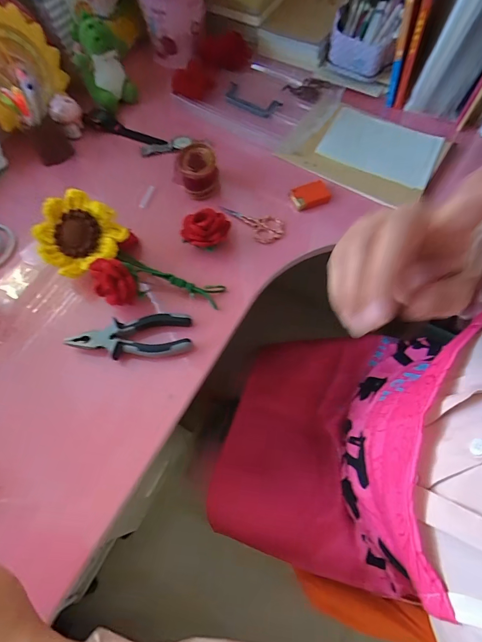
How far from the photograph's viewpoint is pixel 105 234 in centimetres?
45.7

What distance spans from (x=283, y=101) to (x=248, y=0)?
0.331 metres

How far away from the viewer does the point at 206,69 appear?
67.0cm

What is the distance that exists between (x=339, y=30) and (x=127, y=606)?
1397mm

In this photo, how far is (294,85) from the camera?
0.638m

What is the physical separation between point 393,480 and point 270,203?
0.763 metres

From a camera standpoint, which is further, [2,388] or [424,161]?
[424,161]

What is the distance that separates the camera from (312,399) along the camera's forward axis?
0.624 metres

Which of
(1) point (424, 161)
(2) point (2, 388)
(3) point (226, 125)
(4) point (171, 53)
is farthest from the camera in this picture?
(4) point (171, 53)

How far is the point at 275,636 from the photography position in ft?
2.918

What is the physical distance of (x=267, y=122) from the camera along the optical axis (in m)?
0.612

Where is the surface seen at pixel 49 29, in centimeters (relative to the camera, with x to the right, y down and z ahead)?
(-32.9, -50.2, 61.5)

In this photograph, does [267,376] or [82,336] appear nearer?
[82,336]

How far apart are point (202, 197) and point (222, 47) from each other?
379 mm

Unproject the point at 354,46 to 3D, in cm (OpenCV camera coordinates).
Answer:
(19.2, -46.1, 57.3)

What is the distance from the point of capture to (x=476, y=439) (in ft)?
0.699

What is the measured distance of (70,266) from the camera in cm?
45.6

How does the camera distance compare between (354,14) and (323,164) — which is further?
(354,14)

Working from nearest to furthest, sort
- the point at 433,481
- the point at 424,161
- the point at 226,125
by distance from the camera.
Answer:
the point at 433,481 → the point at 424,161 → the point at 226,125

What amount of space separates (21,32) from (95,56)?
0.355 feet

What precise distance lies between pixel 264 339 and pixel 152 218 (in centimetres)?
34.8

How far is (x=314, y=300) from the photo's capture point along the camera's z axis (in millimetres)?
779

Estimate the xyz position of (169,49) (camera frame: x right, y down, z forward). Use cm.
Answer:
(-13.8, -53.4, 69.1)
